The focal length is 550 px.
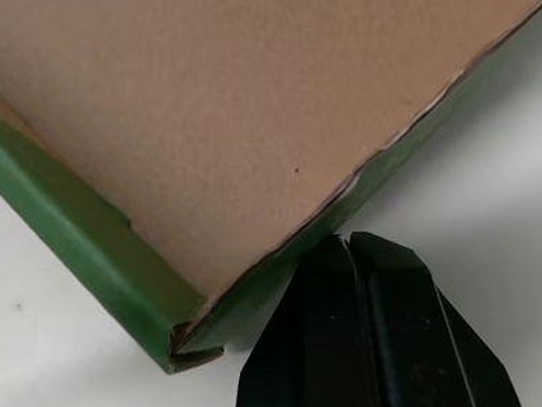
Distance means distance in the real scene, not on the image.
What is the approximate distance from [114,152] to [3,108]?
2.1 centimetres

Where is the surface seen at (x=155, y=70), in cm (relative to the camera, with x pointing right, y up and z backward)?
(-2.3, 2.6, -11.1)

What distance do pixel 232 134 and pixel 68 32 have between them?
4.4 cm

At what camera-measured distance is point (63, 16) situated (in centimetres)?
11.9

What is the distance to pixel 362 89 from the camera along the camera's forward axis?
3.94 inches

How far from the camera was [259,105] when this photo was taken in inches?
4.09

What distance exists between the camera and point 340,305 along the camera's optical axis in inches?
2.74

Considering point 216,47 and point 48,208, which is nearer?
point 48,208

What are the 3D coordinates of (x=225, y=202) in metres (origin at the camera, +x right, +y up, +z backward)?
(-0.008, 0.000, -0.102)

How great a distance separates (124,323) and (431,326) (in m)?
0.038

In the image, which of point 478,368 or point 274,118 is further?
point 274,118

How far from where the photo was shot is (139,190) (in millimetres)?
105

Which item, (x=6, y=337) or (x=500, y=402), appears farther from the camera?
(x=6, y=337)

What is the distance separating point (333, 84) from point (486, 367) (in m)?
0.057

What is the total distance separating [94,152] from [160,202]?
0.71 inches

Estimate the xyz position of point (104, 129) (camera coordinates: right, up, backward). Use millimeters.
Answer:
(-33, 15, -111)

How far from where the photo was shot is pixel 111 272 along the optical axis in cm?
7.0

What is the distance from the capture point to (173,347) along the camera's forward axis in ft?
0.231

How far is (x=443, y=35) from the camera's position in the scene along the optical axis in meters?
0.100

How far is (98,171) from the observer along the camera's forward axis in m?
0.108

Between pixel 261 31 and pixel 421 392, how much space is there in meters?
0.074
